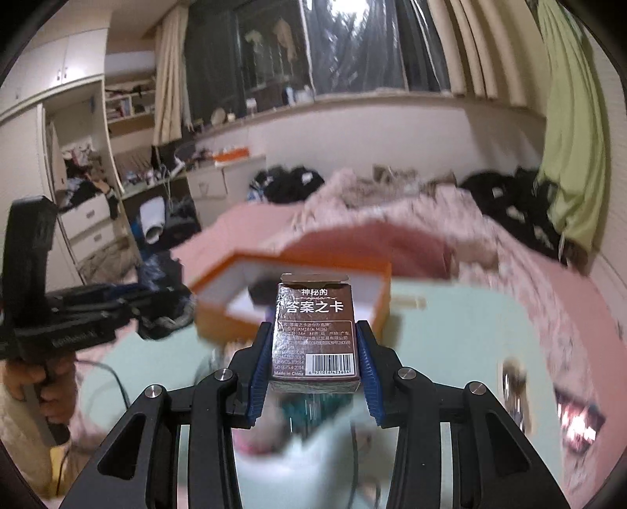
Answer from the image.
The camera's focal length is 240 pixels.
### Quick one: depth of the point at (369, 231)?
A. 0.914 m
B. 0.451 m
B.

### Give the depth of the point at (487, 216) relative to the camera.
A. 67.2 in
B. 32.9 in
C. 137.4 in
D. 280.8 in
B.

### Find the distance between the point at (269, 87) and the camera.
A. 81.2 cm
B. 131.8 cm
B.

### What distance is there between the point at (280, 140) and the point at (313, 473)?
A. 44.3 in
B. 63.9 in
B.

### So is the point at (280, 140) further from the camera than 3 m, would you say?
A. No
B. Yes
A.

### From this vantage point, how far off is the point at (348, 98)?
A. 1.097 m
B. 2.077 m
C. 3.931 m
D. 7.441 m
A.

